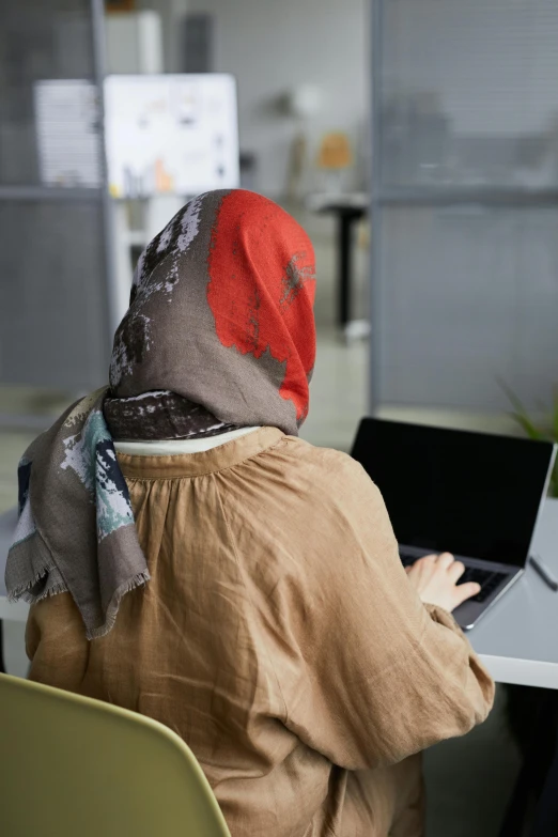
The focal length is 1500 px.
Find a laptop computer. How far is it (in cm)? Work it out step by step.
Pixel: (460, 499)
Endpoints: (366, 418), (528, 557)
Size in the image = sqrt((528 - 366)^2 + (557 - 418)^2) = 213 px
Real size ≈ 33.1 cm
Depth = focal length * real size / size in the image = 1500 * 33.1 / 213 = 233.1 cm
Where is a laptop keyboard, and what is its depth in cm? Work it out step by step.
Pixel: (469, 575)
Endpoints: (401, 557), (497, 586)
Size in the image = sqrt((497 - 401)^2 + (586 - 557)^2) = 100 px
Real size ≈ 14.9 cm
Depth = focal length * real size / size in the image = 1500 * 14.9 / 100 = 223.5 cm
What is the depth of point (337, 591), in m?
1.774
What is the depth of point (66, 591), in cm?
187.1
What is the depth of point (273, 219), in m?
1.871
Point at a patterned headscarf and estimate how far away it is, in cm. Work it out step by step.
Pixel: (169, 388)
Endpoints: (31, 600), (284, 212)
Size in the image = sqrt((284 - 31)^2 + (600 - 212)^2) = 463 px
Real size ≈ 56.7 cm
Depth = focal length * real size / size in the image = 1500 * 56.7 / 463 = 183.7 cm
